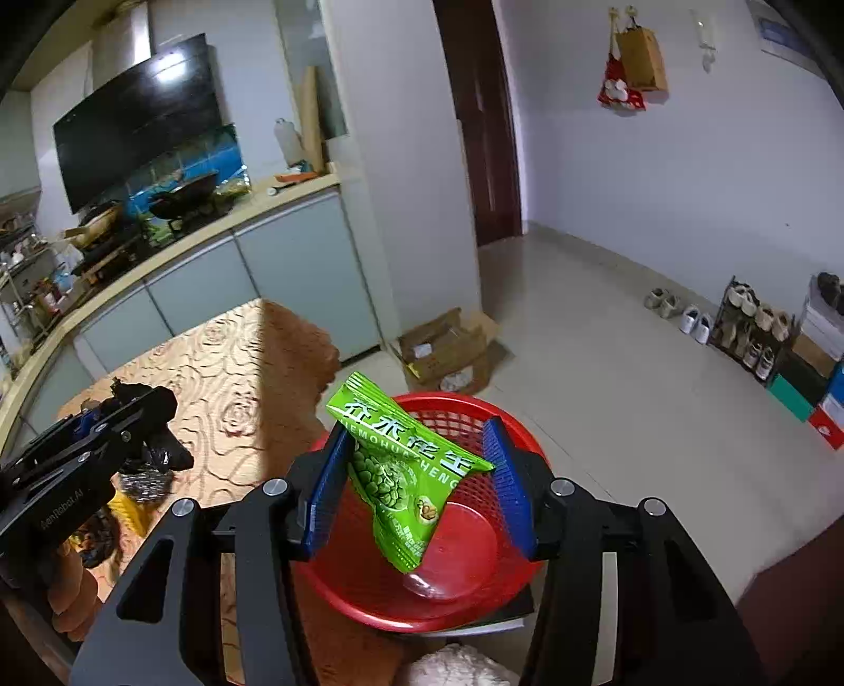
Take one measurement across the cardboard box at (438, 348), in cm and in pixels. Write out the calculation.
True size ≈ 29.5 cm
Edges: (398, 346), (487, 352)
Size in the image = √((487 - 398)² + (352 - 346)²) = 89 px
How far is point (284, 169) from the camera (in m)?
1.283
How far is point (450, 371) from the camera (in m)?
1.032
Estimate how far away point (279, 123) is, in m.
1.123
